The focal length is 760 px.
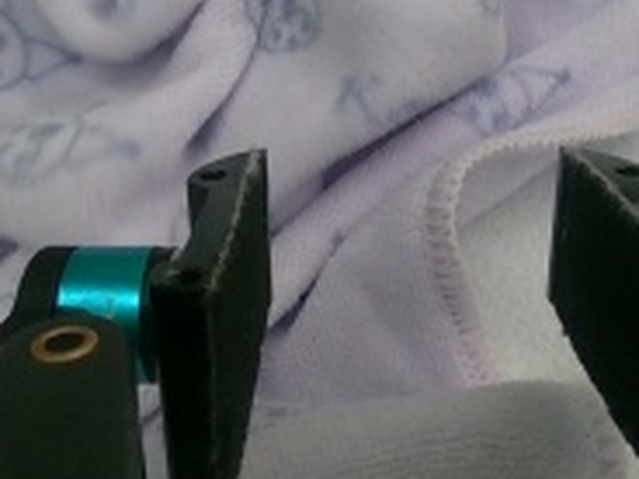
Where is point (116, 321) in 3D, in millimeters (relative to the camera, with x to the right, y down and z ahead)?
(-19, 8, 72)

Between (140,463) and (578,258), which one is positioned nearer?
(140,463)

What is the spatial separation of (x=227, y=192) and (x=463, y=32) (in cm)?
7.0

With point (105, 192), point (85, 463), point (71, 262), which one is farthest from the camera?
point (105, 192)

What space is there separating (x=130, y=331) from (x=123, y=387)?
0.013m

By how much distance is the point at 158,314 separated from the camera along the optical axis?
7.4 centimetres

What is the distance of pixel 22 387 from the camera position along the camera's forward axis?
0.210 feet

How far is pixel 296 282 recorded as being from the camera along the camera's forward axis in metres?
0.131

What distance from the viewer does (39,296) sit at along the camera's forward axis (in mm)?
78

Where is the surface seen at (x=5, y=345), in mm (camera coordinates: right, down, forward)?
(-28, 9, 69)

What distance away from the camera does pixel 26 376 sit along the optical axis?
2.56 inches

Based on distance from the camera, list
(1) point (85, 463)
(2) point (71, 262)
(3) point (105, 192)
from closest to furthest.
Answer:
(1) point (85, 463), (2) point (71, 262), (3) point (105, 192)

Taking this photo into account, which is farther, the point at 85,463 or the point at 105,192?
the point at 105,192

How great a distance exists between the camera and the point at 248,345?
0.085m

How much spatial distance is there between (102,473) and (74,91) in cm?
12.2

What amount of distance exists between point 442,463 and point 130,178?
0.252ft

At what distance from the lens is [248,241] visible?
8.8 centimetres

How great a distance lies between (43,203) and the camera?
128mm

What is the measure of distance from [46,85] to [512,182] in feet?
0.334

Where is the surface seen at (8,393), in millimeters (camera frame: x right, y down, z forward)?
(-25, 12, 63)

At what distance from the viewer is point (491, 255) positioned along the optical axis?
0.525ft

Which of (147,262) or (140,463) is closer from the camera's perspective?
(140,463)

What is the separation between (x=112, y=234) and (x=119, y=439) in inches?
3.08
